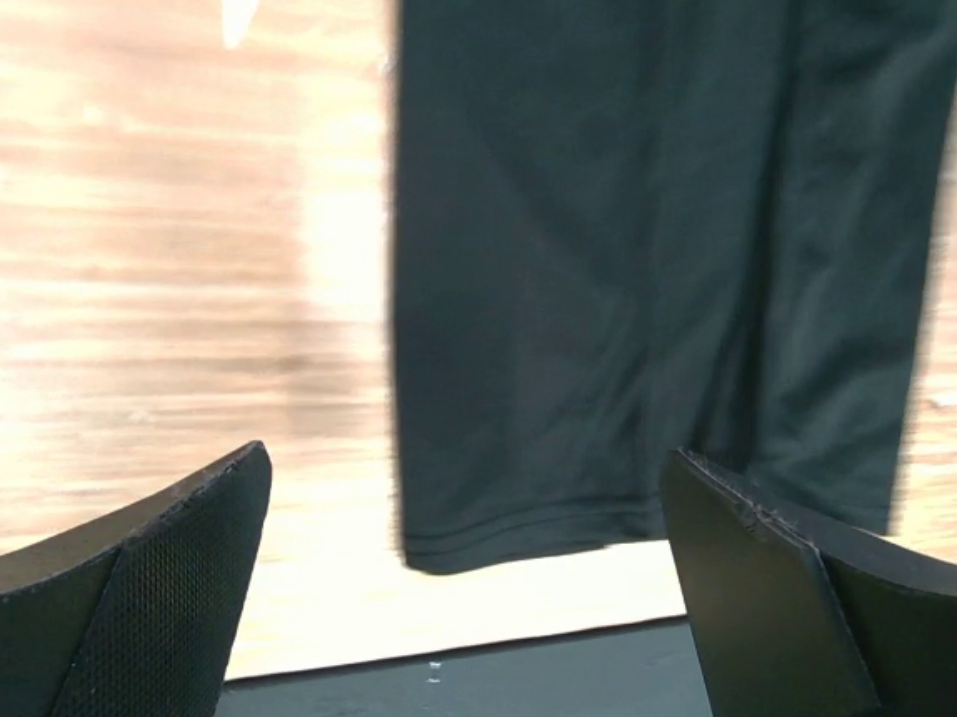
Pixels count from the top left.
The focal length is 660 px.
Q: Along the direction of approach, how far does the black cloth t-shirt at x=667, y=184 lie ahead of the tips, in inches?
A: 5.4
Q: Lateral offset direction of the black cloth t-shirt relative to the TCP: left or right?
A: right
